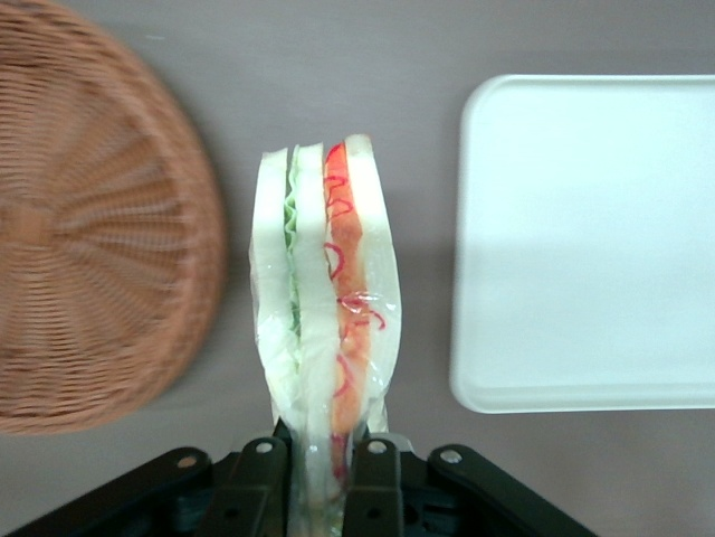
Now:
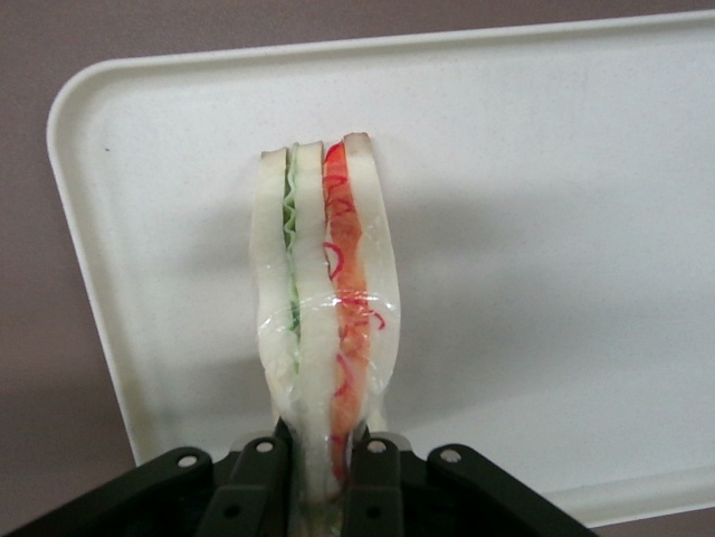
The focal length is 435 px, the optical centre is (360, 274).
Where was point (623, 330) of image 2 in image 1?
out of view
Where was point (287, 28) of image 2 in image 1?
[595, 60]
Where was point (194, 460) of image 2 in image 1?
on the gripper
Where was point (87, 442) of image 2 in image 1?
[415, 301]
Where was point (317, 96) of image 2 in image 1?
[605, 101]
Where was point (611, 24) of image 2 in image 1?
out of view
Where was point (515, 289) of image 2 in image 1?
[699, 233]
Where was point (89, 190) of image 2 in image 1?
[468, 142]
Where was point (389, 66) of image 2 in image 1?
[650, 87]
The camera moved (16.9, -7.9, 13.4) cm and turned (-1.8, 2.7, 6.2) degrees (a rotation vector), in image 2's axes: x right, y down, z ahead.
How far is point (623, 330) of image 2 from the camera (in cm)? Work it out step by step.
In image 1: out of view, so can't triangulate
Depth ≈ 23.2 cm
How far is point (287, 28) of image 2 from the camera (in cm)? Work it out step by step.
In image 1: (595, 60)
Lens distortion: small
With the camera's turn undone = (595, 60) rotated by (1.8, -2.7, -6.2) degrees = (548, 25)
Shift in x = 548 − 287 = 261 px
Pixels from centre = 548 − 360 = 188 px
Depth = (focal length × move right − pixels from centre × move ahead) ÷ shift = (435 × 16.9 − 188 × 13.4) ÷ 261 = (7351.5 − 2519.2) ÷ 261 = 4832.3 ÷ 261 = 18.5 cm
